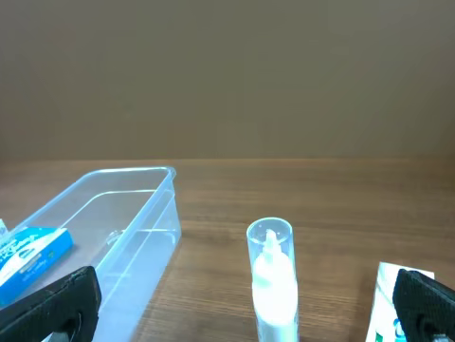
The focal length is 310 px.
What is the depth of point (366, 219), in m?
0.414
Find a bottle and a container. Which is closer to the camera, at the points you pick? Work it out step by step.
Bottle: pixel (269, 231), depth ≈ 19.4 cm
Container: pixel (116, 212), depth ≈ 42.8 cm
Comparison: 19.4 < 42.8
Answer: bottle
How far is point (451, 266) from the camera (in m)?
0.325
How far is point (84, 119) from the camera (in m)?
0.694
